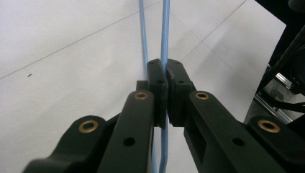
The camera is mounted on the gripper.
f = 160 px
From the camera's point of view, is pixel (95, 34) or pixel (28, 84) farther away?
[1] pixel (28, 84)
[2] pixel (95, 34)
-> [2]
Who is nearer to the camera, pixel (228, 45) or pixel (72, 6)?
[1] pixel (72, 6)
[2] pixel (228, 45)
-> [1]
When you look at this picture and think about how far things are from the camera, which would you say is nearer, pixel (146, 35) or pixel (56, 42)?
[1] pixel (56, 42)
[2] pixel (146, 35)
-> [1]
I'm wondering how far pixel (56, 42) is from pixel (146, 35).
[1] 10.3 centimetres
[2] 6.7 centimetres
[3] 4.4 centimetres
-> [1]
